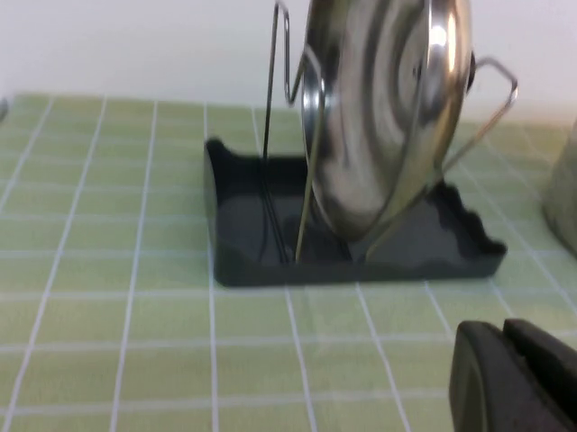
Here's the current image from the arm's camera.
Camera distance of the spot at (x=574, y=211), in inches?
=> Close to 17.6 inches.
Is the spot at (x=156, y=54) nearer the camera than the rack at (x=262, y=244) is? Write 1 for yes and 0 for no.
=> 0
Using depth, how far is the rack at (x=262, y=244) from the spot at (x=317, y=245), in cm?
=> Around 4.3 centimetres.
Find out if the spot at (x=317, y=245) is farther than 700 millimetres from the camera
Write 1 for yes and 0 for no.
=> 0
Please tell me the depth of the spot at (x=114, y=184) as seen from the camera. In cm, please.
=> It's roughly 46.5 centimetres from the lens.
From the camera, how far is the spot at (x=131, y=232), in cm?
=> I'd say 41.2 centimetres.
